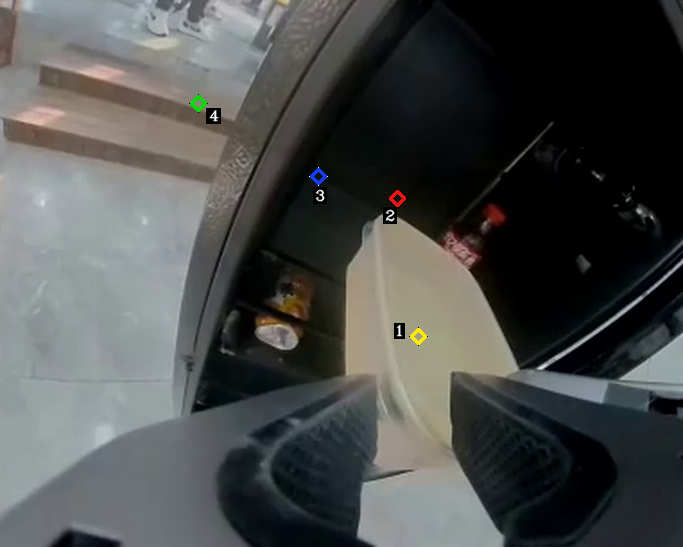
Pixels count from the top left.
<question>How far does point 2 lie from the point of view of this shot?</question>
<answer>~489 mm</answer>
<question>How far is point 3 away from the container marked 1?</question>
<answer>~392 mm</answer>
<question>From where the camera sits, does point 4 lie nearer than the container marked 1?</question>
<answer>no</answer>
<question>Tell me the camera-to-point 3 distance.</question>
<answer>~472 mm</answer>
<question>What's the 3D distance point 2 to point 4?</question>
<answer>~1467 mm</answer>
